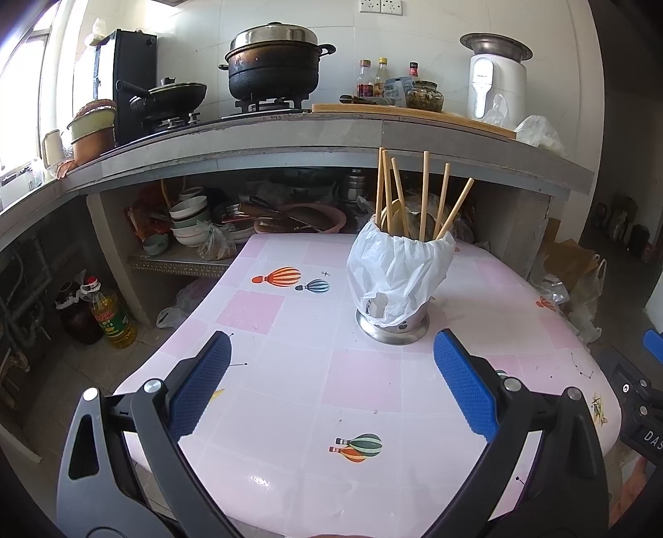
Prompt: Looking at this photo, is the point at (256, 128) farther from the camera than the point at (173, 169)?
Response: no

Prompt: Along the viewing direction, how far away is the point at (488, 245)?
Response: approx. 677 mm

Prompt: How far does the camera sit from the point at (480, 186)?
Response: approx. 722 mm

